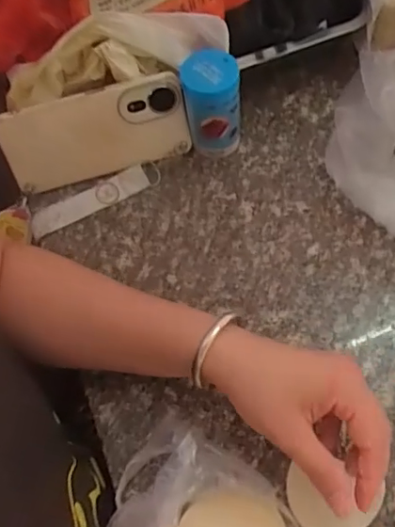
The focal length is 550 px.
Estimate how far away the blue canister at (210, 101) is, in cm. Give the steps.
Edge pixels: (209, 48), (211, 154)
Real size ≈ 9.6 cm
Size in the image = √((211 − 209)² + (154 − 48)²) = 106 px
Depth = focal length × real size / size in the image = 550 × 9.6 / 106 = 49.8 cm
